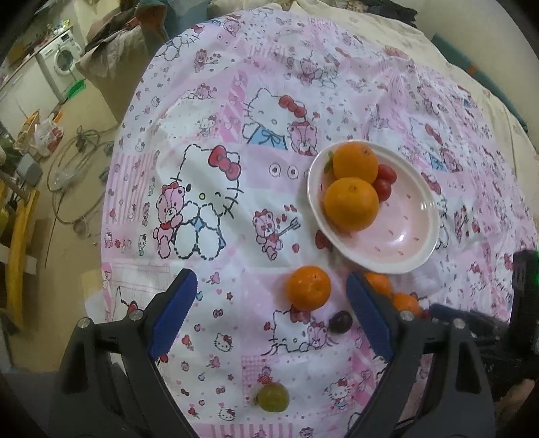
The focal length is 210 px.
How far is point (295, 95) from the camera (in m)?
0.307
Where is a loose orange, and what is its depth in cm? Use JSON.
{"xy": [308, 286], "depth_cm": 17.2}
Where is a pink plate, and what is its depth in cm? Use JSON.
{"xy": [404, 242], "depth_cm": 22.9}
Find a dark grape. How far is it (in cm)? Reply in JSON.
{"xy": [340, 322], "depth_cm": 18.3}
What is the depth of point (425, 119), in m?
0.334
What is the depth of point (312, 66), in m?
0.327
